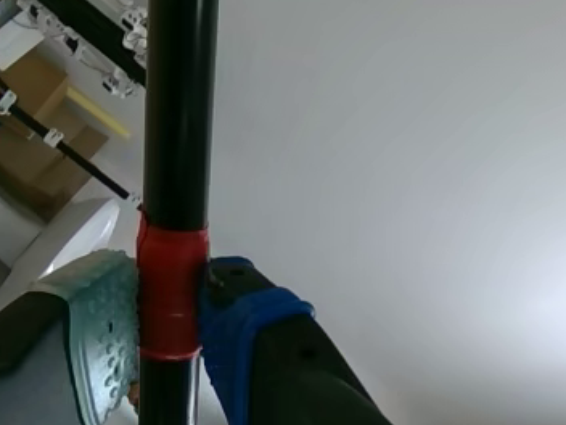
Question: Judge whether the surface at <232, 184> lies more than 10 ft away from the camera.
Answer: no

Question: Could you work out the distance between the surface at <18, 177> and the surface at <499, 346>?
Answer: approximately 5.5 ft

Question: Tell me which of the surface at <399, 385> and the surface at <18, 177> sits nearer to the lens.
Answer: the surface at <18, 177>

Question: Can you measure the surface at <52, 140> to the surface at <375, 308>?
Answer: approximately 4.0 ft

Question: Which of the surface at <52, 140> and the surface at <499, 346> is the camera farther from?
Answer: the surface at <499, 346>

